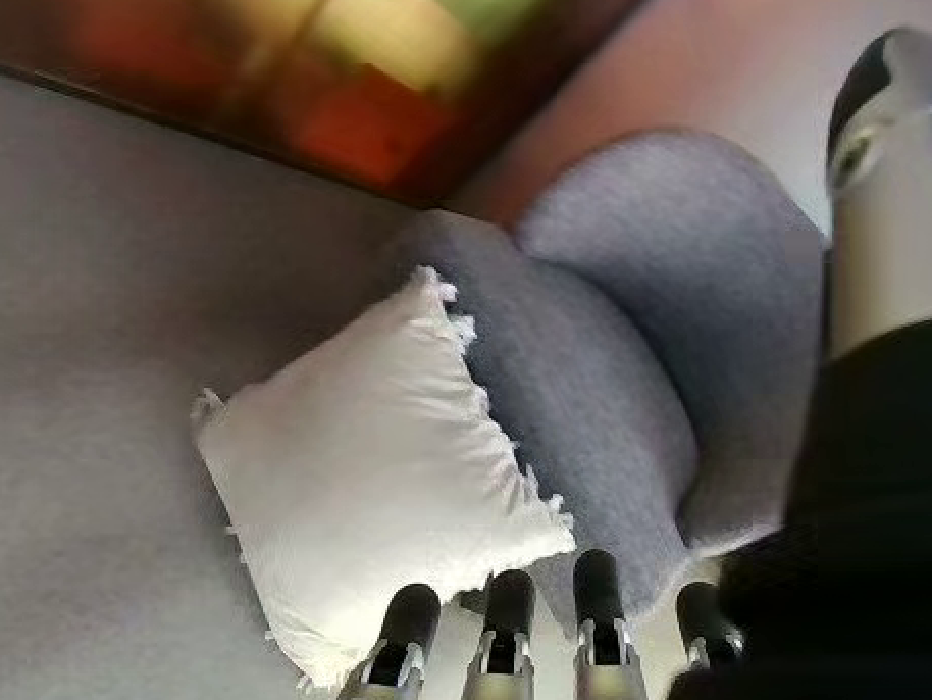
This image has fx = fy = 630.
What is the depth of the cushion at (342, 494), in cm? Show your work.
True size ≈ 32.5 cm
Edges: (242, 551), (487, 413)
Apparent size = sqrt((487 - 242)^2 + (551 - 413)^2) = 281 px
Distance from the camera = focal length * true size / apparent size = 630 * 32.5 / 281 = 72.9 cm
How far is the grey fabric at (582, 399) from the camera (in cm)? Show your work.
True size ≈ 56.8 cm
Edges: (466, 219), (686, 562)
Apparent size = sqrt((686 - 466)^2 + (562 - 219)^2) = 407 px
Distance from the camera = focal length * true size / apparent size = 630 * 56.8 / 407 = 87.9 cm
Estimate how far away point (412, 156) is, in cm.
142.5
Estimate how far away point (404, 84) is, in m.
1.243
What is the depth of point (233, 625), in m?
0.727
